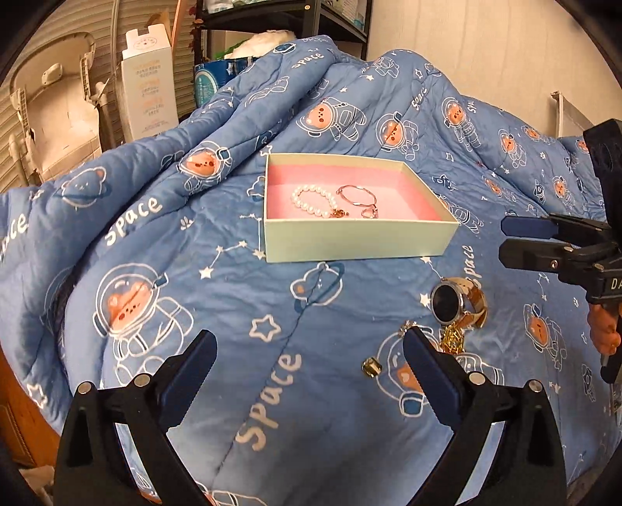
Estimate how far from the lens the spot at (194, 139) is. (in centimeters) 27.2 centimetres
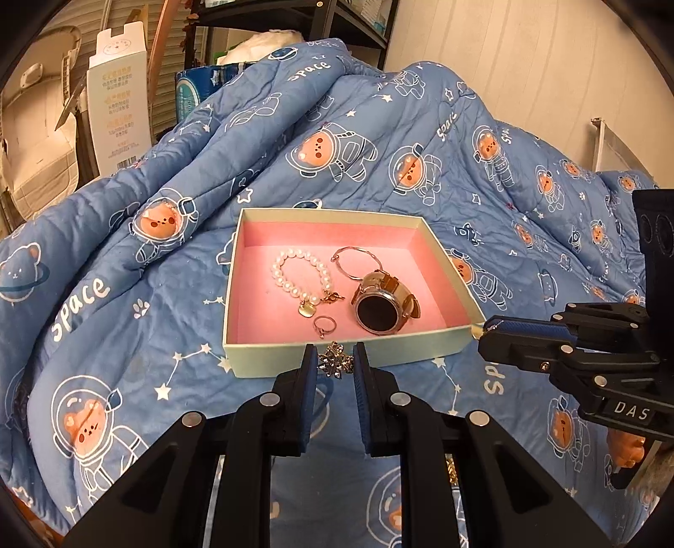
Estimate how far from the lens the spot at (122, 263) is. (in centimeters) 16.6 centimetres
